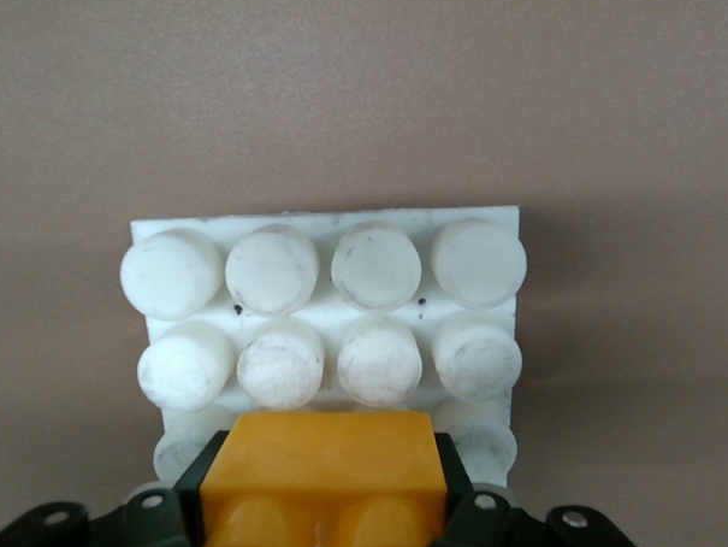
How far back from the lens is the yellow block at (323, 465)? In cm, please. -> 11.6
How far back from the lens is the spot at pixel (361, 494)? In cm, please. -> 10.7
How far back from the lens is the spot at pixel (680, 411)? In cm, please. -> 17.5
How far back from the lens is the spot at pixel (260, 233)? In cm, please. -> 13.0
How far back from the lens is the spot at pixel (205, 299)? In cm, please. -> 13.7
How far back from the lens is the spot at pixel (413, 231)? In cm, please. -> 14.2
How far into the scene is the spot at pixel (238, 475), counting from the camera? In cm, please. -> 11.3
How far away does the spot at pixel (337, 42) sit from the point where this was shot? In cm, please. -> 14.2
